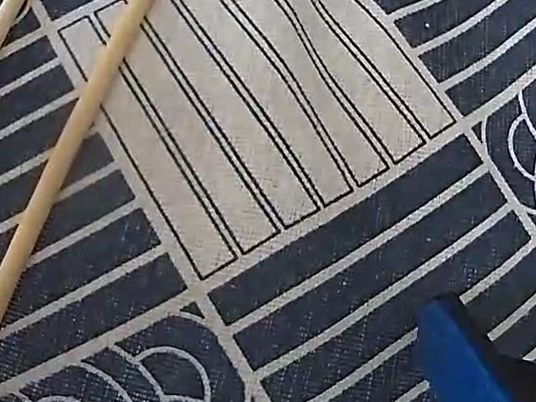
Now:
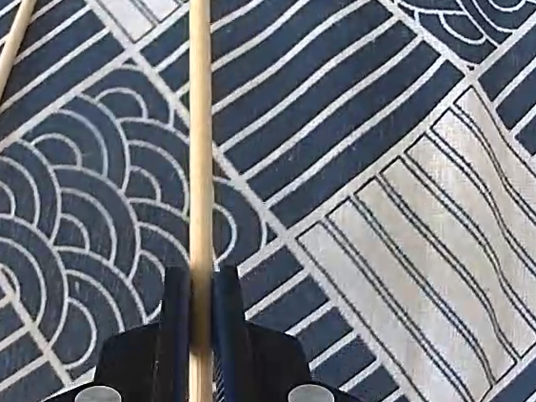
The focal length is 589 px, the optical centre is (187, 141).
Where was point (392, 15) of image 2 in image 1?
out of view
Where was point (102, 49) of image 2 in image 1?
[153, 277]
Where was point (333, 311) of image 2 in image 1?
out of view
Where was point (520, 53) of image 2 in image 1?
out of view
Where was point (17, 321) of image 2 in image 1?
out of view
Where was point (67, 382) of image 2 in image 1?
out of view
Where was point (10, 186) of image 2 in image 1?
out of view
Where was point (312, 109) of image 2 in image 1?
out of view
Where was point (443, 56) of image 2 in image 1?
out of view
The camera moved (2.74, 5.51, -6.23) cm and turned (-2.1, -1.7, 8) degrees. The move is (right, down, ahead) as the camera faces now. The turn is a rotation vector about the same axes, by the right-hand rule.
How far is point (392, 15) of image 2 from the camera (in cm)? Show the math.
Same point in image 1: out of view, so can't triangulate
Estimated depth ≈ 17.6 cm
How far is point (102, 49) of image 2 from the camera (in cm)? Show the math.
Same point in image 1: (153, 277)
Lens distortion: small
With the camera's turn undone = (153, 277) rotated by (2.1, 1.7, -8) degrees = (188, 257)
Parallax in y = 257 − 49 = 208 px
Pixels from centre = 257 − 141 = 116 px
Depth = (focal length × move down − pixels from centre × move ahead) ÷ parallax = (589 × 5.51 − 116 × (-6.23)) ÷ 208 = (3245.39 − (-722.68)) ÷ 208 = 3968.07 ÷ 208 = 19.1 cm
